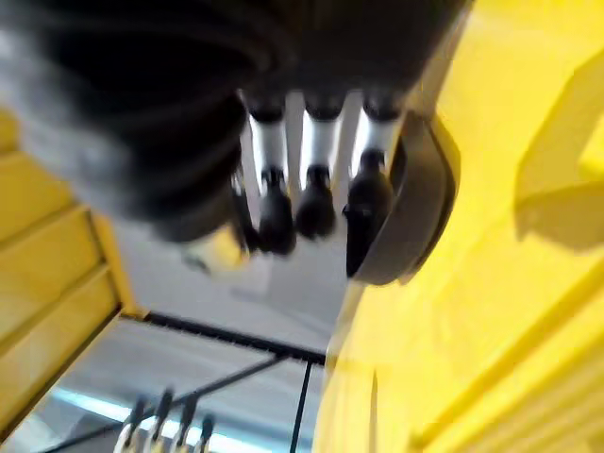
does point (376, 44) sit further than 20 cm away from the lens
nope
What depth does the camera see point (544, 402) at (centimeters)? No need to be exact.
Point (544, 402) sits about 11 cm away.
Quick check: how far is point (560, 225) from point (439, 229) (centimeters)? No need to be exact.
About 10 cm, straight-line.
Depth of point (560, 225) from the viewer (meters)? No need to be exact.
0.12 m, roughly.
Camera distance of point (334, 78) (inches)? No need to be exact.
It's roughly 3 in from the lens.
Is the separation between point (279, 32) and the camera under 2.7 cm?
nope
